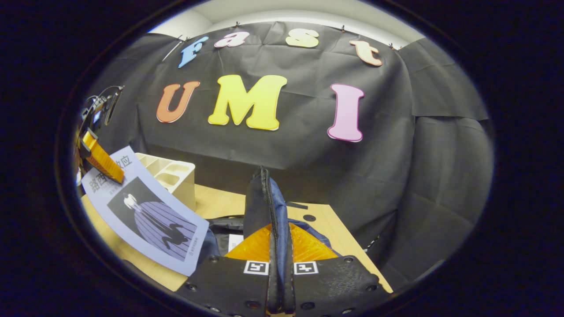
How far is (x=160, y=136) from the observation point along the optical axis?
609mm

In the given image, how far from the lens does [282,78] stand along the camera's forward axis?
0.56 meters

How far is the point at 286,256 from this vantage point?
0.270 ft

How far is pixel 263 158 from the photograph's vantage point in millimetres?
633

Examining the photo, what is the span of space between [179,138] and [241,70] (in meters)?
0.53

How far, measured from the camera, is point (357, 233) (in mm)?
677

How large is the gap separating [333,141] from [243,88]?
51.7cm

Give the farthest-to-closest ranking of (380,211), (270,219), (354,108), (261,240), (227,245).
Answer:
(380,211), (354,108), (227,245), (270,219), (261,240)

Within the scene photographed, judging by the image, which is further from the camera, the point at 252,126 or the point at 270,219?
the point at 252,126

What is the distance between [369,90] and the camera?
1.644ft

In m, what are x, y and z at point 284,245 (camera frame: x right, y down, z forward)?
(0.005, 0.062, 0.095)

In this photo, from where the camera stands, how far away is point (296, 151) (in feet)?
2.01

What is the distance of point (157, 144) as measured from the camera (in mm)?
616

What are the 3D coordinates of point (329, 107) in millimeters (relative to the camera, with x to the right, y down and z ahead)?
(232, -327, 556)

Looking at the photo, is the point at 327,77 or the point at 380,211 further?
the point at 380,211

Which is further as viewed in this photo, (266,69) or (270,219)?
(266,69)

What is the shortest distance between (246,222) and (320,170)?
1.726ft

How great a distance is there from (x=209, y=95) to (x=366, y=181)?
93.7 cm

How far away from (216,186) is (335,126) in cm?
65.9

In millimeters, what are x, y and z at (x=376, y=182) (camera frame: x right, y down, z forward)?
(492, 59, 595)

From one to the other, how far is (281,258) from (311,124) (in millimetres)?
600

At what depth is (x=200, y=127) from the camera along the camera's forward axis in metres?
0.63

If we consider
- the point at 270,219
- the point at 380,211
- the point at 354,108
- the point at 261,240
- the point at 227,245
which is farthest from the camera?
the point at 380,211
